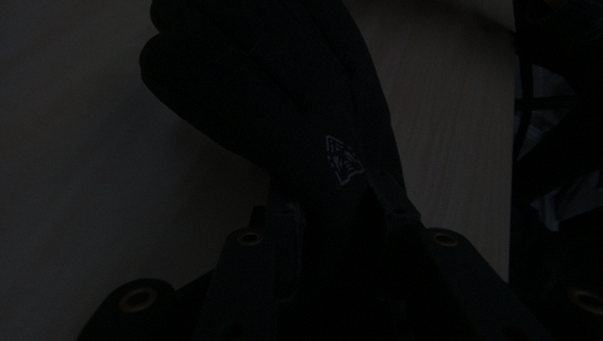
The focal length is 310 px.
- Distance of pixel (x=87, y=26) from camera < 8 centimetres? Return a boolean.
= False
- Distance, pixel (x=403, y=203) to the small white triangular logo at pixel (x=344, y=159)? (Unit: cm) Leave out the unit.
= 2.0
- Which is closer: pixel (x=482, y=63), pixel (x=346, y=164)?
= pixel (x=346, y=164)
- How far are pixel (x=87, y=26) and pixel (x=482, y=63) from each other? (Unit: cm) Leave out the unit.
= 29.9
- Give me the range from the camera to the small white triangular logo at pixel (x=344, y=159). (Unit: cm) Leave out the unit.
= 8.8
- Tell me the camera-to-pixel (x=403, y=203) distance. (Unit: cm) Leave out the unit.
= 8.1
